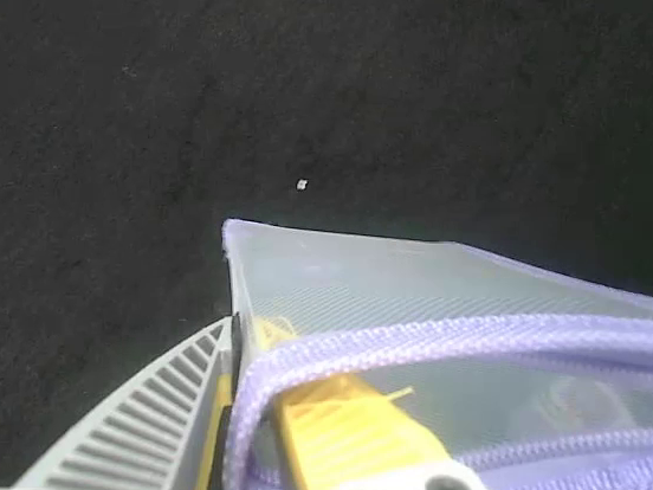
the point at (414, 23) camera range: 295 mm
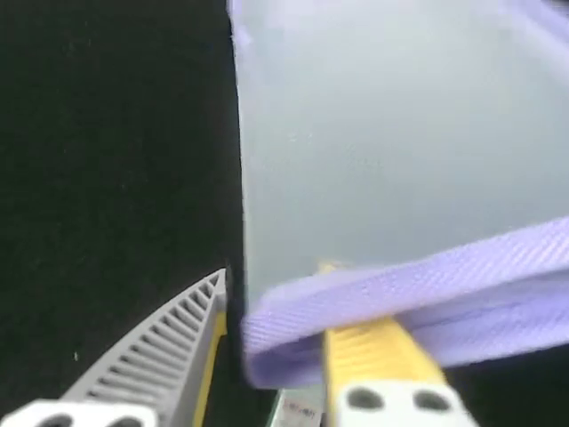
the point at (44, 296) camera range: 175 mm
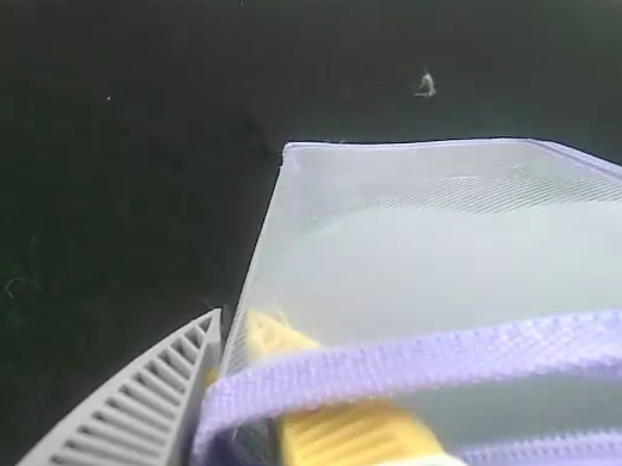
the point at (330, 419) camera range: 91 mm
